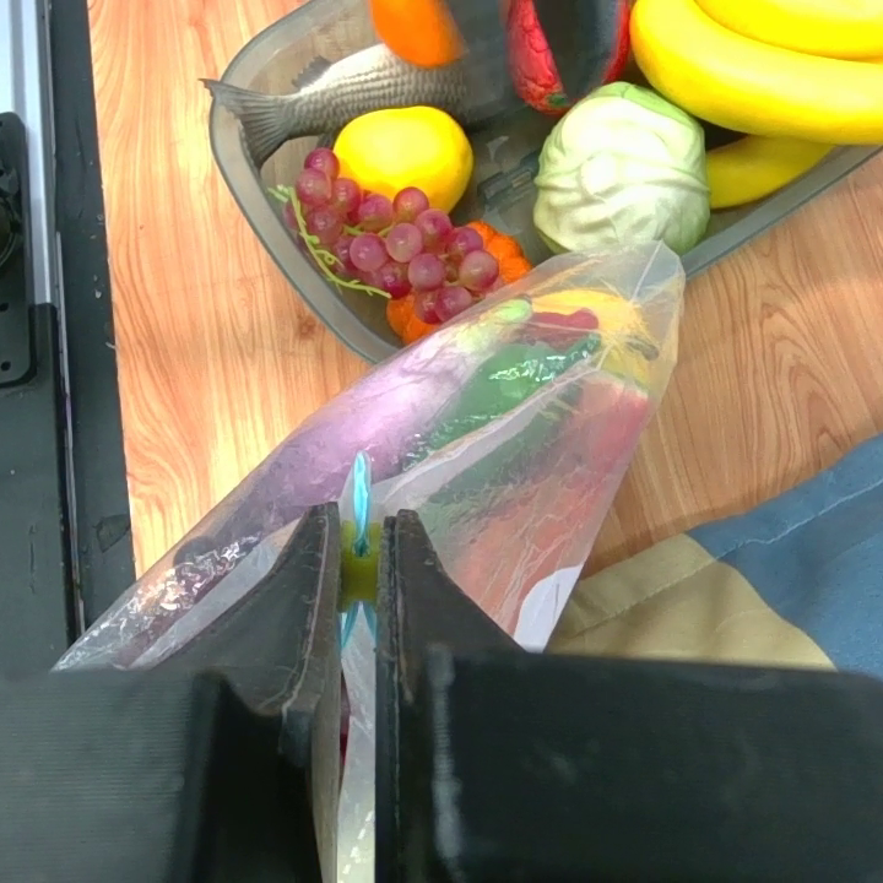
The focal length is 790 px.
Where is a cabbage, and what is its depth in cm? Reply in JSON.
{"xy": [624, 175], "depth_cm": 36.8}
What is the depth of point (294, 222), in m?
0.401
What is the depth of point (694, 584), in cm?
33.2
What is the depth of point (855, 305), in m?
0.433
